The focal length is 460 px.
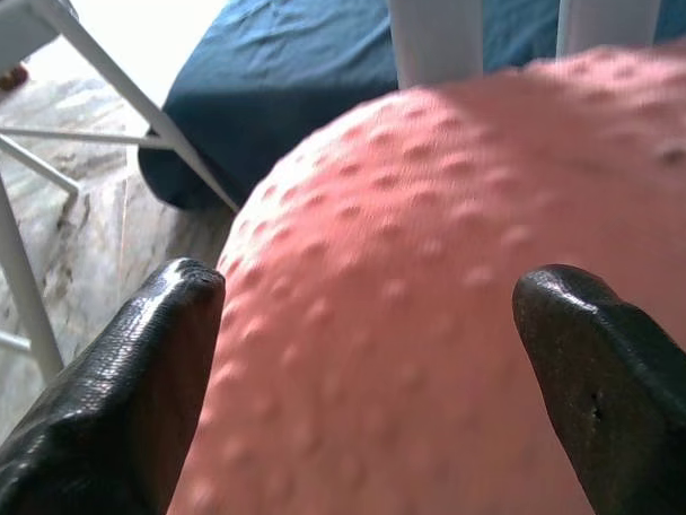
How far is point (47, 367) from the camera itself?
44.6 centimetres

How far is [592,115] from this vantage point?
0.581 ft

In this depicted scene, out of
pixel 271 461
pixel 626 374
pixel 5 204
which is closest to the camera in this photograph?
pixel 626 374

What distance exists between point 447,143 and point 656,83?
8.4 cm

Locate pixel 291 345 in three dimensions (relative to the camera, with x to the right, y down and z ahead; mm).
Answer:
(-17, 29, 151)

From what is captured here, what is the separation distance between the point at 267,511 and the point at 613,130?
0.566 ft

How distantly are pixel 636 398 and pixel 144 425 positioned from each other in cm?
6.7

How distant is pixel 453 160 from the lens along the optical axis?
6.94 inches

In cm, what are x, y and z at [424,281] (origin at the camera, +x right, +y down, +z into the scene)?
(2.5, 0.8, 14.4)

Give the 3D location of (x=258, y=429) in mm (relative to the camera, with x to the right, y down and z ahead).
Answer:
(-26, 53, 142)

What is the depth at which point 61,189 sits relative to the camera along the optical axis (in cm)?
91.8

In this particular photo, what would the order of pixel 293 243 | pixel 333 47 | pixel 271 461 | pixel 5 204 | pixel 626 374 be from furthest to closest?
pixel 333 47 → pixel 5 204 → pixel 293 243 → pixel 271 461 → pixel 626 374

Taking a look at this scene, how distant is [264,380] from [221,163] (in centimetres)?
53.1

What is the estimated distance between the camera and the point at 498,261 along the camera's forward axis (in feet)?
0.460

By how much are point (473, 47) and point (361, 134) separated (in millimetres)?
79

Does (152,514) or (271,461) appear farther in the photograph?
(271,461)

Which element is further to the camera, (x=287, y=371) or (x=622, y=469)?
(x=287, y=371)

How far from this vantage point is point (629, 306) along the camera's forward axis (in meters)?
0.075

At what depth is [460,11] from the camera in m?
0.219

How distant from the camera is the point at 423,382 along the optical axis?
5.06 inches

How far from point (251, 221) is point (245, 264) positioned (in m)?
0.031

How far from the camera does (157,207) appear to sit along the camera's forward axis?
0.859m
